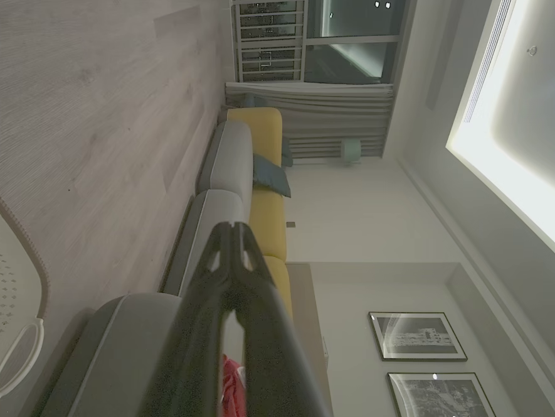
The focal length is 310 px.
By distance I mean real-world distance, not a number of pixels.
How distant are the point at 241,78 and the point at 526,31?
123.83 inches

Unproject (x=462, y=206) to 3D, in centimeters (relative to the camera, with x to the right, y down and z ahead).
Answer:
(180.3, -2.1, 320.8)

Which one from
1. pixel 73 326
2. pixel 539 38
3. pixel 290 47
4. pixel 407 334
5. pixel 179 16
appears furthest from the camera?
pixel 290 47

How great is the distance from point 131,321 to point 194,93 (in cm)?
185.5

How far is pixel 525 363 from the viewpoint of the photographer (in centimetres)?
211.1

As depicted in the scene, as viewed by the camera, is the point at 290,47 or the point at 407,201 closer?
the point at 407,201

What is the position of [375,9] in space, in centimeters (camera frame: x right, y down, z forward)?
(130.8, -266.9, 409.9)

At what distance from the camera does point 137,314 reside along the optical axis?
2.422 ft

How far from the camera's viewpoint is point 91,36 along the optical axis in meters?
0.808

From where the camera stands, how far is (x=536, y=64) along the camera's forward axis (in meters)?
2.871

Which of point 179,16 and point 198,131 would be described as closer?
point 179,16

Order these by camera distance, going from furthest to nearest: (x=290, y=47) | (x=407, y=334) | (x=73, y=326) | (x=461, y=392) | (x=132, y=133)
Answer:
(x=290, y=47)
(x=407, y=334)
(x=461, y=392)
(x=132, y=133)
(x=73, y=326)

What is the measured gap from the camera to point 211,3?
2928 millimetres

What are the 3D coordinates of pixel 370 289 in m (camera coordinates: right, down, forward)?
(0.791, 0.695, 2.793)

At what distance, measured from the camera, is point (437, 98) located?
376.9cm

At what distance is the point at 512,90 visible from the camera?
123.10 inches

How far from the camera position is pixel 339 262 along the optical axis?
273.7cm

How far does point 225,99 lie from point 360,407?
138.24 inches

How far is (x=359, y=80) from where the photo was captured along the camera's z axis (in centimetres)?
460.2

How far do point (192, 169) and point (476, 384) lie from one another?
241.3cm

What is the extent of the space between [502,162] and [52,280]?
365.3cm

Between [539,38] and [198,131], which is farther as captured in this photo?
[539,38]

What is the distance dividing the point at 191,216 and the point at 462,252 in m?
2.357
